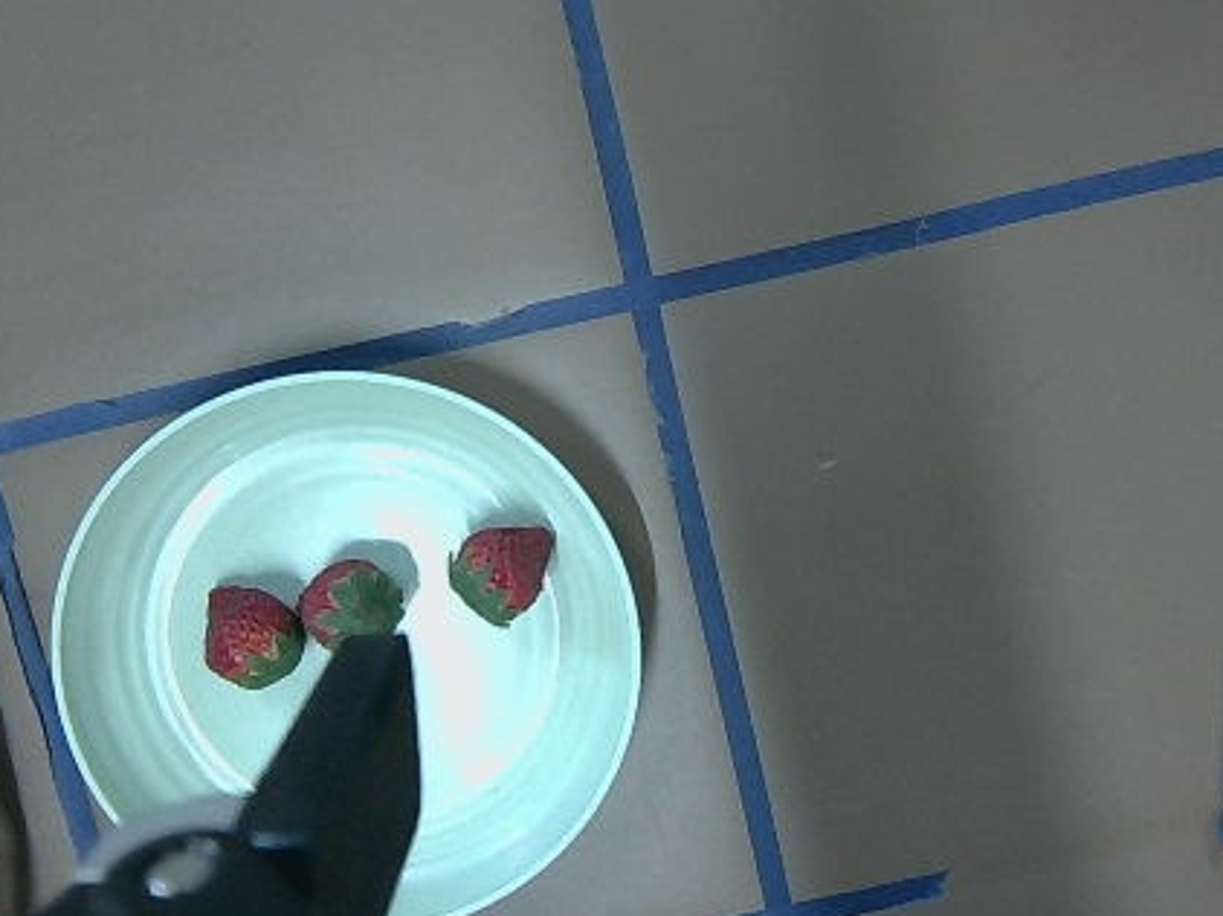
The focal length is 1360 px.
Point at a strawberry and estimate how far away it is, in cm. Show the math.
Location: (497, 569)
Edges: (501, 529), (501, 624)
Span in pixels = 624 − 529 = 95 px
True span ≈ 3.2 cm
Depth = focal length × true span ÷ span in pixels = 1360 × 3.2 ÷ 95 = 45.8 cm
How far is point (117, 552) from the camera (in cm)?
45.9
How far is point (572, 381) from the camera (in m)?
0.472
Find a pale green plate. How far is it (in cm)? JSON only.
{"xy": [302, 473], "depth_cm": 46.6}
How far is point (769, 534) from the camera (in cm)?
48.1
